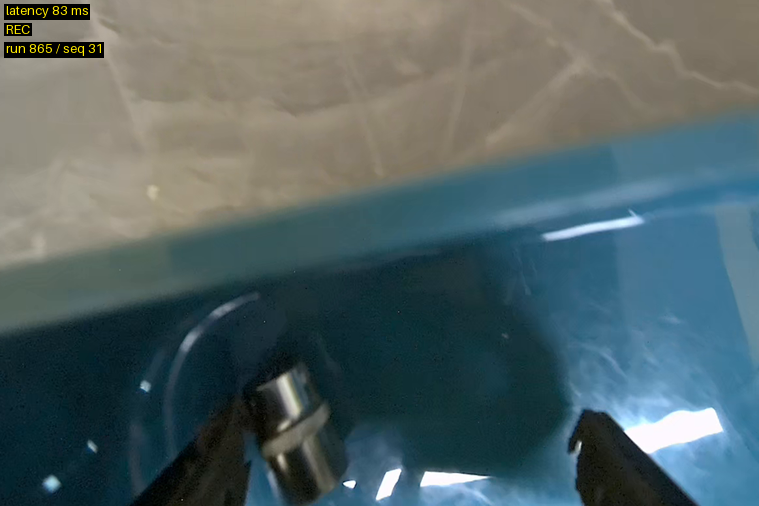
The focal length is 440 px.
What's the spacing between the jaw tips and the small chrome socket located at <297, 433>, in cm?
2.3 centimeters
